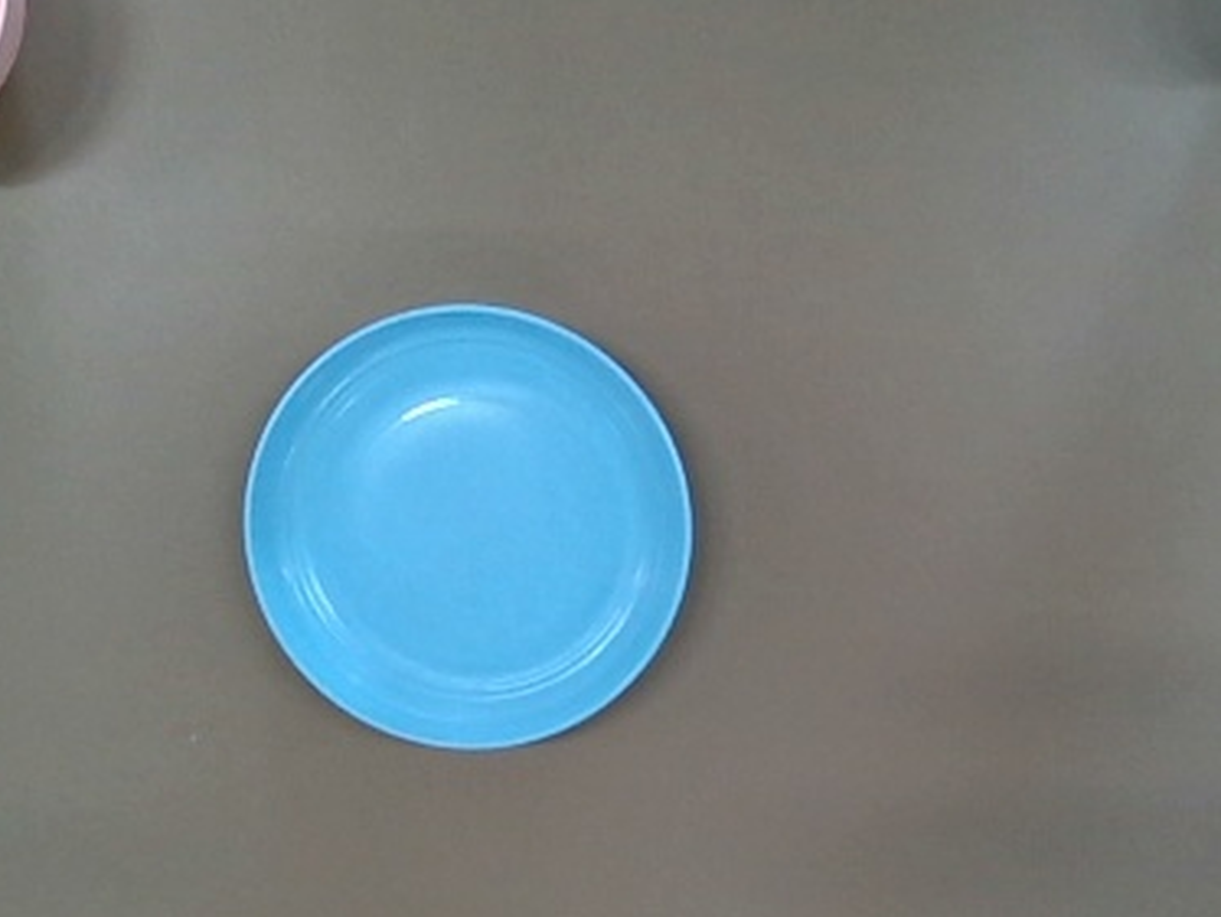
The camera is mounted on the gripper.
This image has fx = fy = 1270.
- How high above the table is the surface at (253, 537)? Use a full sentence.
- The surface at (253, 537) is 2.1 cm above the table.
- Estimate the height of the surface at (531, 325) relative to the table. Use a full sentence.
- Relative to the table, the height of the surface at (531, 325) is 1.7 cm.
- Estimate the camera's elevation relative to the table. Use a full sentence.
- The lens's height over the table is 58.1 cm.
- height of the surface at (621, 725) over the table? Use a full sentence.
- Measured up from the table, the surface at (621, 725) is at 0.0 cm.
